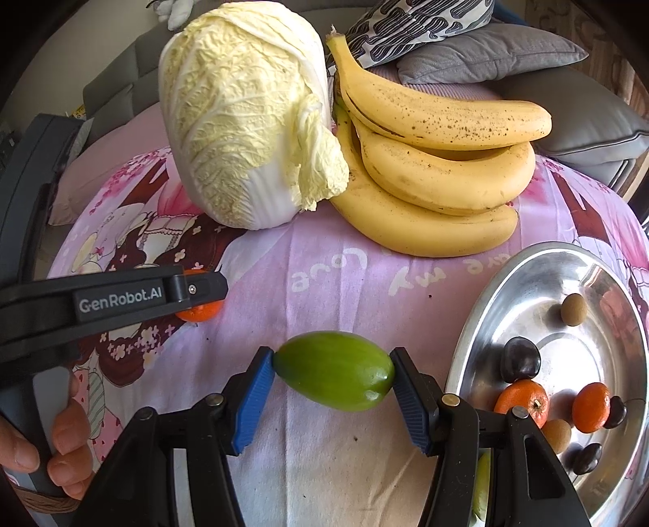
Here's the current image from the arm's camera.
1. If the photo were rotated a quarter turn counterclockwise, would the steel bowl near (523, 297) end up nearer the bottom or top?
top
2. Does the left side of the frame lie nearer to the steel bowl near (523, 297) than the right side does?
no
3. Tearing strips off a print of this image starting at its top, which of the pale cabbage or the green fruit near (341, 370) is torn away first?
the pale cabbage
